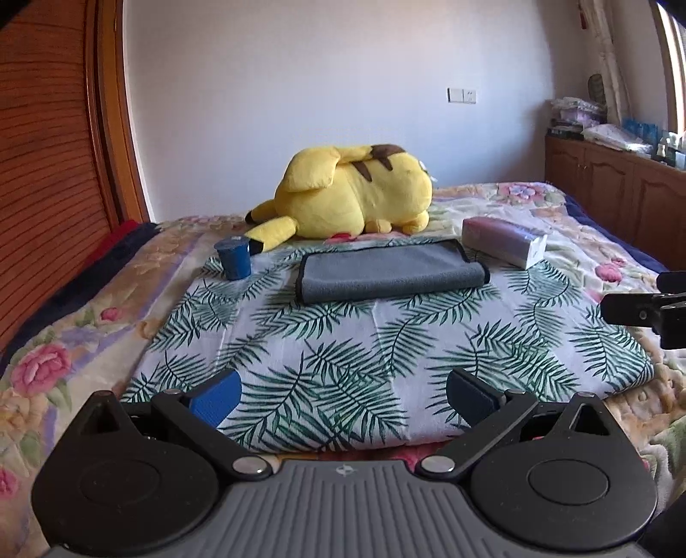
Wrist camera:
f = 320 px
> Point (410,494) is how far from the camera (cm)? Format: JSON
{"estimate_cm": 5.1}
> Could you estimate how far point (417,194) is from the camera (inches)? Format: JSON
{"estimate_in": 26.7}
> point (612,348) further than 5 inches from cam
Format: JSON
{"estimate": true}
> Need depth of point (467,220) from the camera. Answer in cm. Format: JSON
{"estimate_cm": 55.0}
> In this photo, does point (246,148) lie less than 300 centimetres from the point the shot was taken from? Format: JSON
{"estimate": true}
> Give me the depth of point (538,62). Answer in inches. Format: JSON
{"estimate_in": 47.3}
